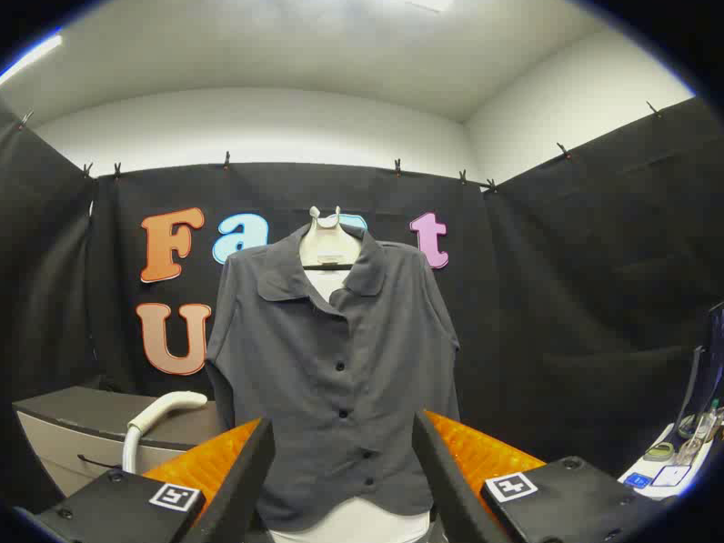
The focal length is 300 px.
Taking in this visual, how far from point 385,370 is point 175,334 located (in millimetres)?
918

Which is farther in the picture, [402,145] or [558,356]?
[402,145]

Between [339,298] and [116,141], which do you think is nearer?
[339,298]

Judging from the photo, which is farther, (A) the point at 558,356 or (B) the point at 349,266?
(A) the point at 558,356

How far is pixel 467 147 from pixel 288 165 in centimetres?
173.0

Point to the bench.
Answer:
(68, 428)

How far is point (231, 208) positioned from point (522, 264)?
134.4cm

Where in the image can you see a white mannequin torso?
[350,533]

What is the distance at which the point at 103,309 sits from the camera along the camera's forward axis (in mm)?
900

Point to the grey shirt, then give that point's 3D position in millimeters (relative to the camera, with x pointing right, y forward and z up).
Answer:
(336, 369), at (-42, 484, -193)

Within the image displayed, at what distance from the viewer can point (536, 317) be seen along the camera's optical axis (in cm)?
116.5

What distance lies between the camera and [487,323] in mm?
1267

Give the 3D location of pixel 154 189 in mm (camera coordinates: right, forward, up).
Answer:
(-924, 1068, 458)

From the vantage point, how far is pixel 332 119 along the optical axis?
188.5 centimetres

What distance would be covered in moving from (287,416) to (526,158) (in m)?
2.183

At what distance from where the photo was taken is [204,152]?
4.864ft

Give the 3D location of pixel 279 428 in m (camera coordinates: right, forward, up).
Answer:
(-0.137, 0.425, -0.305)

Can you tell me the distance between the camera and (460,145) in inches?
88.30

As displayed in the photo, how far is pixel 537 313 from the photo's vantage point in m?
1.166

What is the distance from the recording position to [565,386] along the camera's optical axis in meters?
0.943
